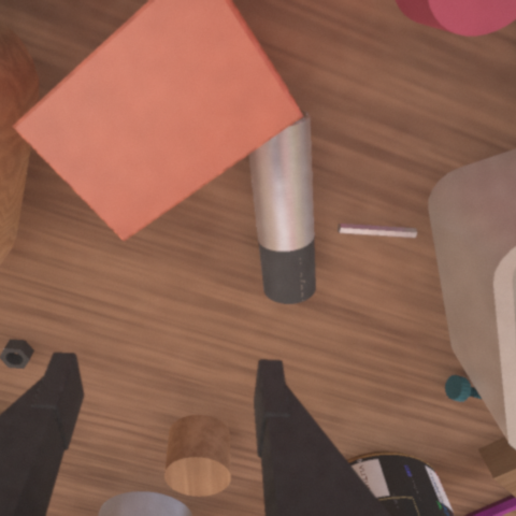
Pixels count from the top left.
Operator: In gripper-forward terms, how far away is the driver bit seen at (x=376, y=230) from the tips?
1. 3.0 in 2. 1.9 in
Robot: 1. 3.0 in
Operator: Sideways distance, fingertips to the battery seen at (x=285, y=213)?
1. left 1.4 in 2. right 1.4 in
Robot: 2. right 1.4 in
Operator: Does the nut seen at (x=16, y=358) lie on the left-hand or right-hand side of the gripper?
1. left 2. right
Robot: 1. left
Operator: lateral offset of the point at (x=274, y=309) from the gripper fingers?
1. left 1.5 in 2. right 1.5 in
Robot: 2. right 1.5 in
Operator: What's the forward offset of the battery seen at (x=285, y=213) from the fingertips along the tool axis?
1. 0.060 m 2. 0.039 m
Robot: 1. 0.060 m
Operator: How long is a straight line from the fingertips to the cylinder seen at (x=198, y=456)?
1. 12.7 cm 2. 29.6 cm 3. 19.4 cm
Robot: 1. 12.7 cm
